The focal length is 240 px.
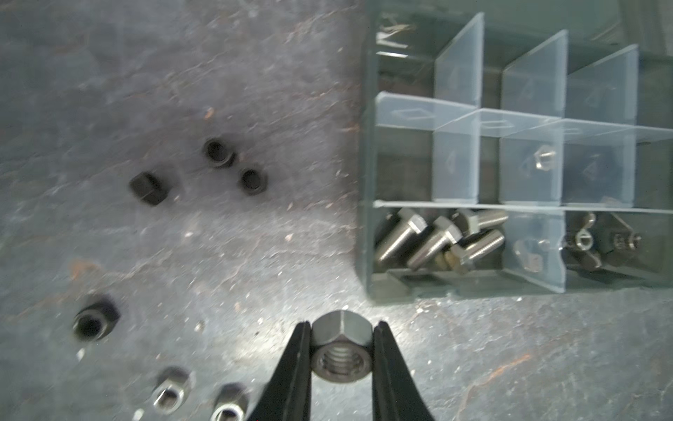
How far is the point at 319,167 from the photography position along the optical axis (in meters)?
0.202

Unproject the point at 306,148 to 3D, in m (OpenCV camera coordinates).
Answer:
(-0.029, -0.044, 0.200)

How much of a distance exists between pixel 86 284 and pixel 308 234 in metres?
0.164

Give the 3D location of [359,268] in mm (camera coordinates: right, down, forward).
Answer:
(16, 53, 208)

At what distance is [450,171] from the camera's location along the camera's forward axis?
7.51 inches

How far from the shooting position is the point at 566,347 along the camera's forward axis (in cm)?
25.2

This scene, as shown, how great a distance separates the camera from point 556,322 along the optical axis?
0.818ft

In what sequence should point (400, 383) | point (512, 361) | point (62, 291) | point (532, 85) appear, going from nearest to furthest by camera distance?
point (400, 383)
point (62, 291)
point (532, 85)
point (512, 361)

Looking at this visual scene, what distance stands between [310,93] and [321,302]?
168 mm

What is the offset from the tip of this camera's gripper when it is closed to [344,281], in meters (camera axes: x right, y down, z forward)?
(0.004, 0.013, 0.112)

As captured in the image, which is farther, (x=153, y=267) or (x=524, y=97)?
(x=524, y=97)

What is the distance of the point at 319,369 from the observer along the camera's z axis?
3.30 inches

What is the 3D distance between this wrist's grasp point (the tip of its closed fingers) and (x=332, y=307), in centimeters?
11.6

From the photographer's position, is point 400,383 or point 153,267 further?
point 153,267

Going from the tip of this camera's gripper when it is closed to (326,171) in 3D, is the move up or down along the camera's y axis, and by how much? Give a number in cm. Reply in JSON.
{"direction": "up", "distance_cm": 7.7}

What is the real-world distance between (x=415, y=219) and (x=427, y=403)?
170mm

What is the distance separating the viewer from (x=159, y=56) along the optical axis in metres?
0.180

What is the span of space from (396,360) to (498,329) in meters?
0.228

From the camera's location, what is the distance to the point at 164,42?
180 millimetres

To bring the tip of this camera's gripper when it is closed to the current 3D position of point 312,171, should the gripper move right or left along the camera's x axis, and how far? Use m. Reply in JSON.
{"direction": "left", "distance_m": 0.023}

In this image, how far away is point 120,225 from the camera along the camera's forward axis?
0.575ft

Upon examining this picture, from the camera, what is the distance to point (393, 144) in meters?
0.212

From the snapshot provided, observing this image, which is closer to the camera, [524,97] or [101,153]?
[101,153]

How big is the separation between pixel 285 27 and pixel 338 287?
212 mm

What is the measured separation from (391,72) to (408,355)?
0.796 feet

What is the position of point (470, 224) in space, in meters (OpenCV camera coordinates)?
(0.110, 0.016, 0.199)

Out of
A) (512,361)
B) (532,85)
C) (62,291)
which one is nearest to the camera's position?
(62,291)
